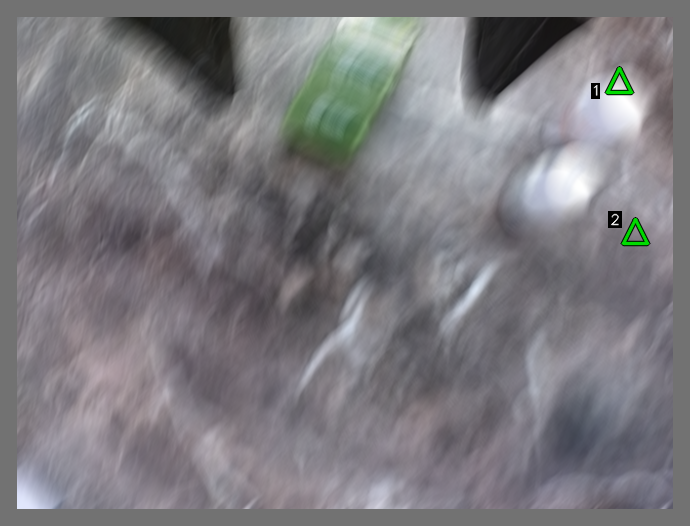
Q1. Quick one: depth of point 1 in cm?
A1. 12.5 cm

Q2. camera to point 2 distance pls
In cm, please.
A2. 19.0 cm

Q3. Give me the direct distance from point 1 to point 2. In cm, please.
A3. 11.4 cm

